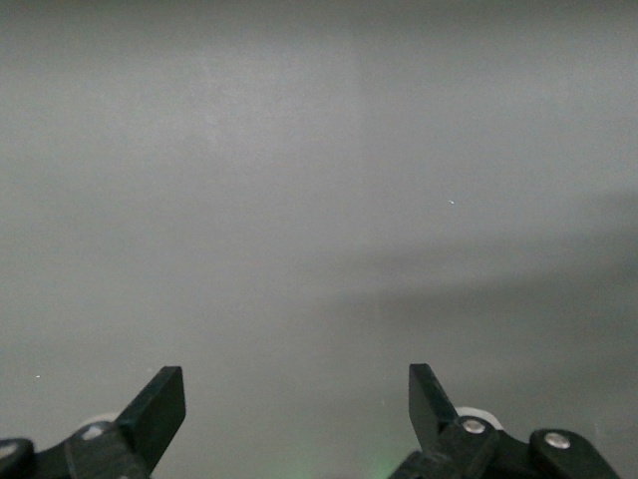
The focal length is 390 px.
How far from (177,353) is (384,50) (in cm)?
55.0

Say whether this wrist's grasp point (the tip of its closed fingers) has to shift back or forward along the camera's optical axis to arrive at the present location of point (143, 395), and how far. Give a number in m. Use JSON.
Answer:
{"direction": "back", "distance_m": 0.038}

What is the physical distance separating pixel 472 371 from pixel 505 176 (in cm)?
31.1

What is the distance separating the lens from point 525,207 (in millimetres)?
567

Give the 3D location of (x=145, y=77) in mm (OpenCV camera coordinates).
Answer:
(-247, -232, 535)

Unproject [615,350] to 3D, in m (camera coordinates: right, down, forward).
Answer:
(0.469, 0.171, 0.612)

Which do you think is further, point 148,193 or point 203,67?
point 148,193

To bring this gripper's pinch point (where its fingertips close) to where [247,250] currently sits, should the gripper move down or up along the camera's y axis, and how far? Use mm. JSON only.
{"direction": "up", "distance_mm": 51}

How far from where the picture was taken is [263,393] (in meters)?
0.630

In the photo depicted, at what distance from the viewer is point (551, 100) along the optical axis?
538 millimetres

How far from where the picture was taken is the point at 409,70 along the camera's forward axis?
20.91 inches

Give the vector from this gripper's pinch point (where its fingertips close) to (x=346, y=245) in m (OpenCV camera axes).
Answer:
(0.047, -0.059, 0.416)

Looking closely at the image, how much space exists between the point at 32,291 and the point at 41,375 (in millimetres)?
143

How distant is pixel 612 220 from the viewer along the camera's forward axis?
57.0cm

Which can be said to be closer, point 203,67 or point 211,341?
point 203,67

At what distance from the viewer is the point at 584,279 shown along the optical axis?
0.589 m

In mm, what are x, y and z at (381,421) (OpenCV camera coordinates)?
(98, 295, 638)

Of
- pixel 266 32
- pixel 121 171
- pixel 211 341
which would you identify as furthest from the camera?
pixel 211 341

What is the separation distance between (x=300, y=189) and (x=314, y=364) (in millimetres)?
279

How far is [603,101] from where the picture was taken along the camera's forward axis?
537 mm

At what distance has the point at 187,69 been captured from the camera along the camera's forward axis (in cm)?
53.3

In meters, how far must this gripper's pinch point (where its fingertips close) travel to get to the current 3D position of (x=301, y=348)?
0.462

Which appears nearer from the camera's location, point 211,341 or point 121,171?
point 121,171

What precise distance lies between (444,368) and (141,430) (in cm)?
57.9

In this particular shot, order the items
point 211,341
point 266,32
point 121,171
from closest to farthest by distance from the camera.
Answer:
point 266,32, point 121,171, point 211,341

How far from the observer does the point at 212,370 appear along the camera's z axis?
622 mm

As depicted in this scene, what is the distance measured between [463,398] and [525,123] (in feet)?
1.432
